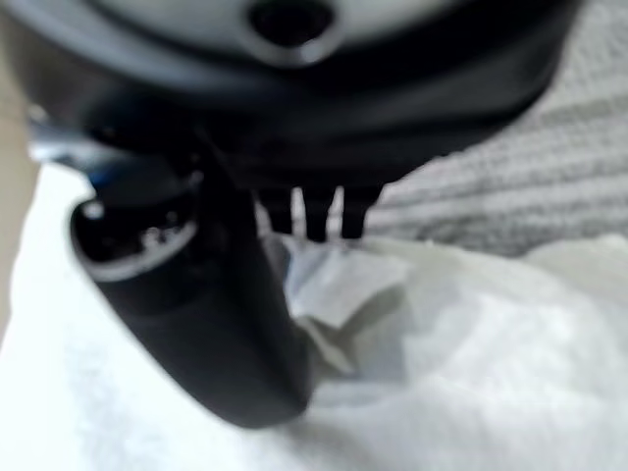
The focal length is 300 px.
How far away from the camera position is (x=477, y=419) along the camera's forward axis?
9.9cm

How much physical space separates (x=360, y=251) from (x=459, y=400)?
6.6cm

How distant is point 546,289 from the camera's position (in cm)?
11.1

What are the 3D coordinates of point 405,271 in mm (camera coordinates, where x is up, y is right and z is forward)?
(-10, 38, 120)

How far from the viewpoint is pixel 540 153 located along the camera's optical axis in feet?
0.543

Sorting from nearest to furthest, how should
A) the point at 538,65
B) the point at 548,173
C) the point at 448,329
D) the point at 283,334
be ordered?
the point at 538,65 → the point at 283,334 → the point at 448,329 → the point at 548,173

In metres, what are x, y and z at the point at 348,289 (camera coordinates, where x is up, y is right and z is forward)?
(-0.018, 0.015, 0.122)

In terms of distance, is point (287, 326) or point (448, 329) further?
point (448, 329)

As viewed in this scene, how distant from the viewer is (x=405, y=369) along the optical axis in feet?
0.358

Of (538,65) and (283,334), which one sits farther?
(283,334)

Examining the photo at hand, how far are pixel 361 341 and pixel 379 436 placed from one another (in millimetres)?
32

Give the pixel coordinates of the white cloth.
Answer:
[471, 374]

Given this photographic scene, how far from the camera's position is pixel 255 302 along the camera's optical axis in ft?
0.211

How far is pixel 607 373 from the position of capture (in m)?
0.091

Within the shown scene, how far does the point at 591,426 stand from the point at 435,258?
6.8cm

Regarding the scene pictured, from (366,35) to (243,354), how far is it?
0.065m

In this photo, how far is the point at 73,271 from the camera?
14.3 cm

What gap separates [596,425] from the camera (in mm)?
86
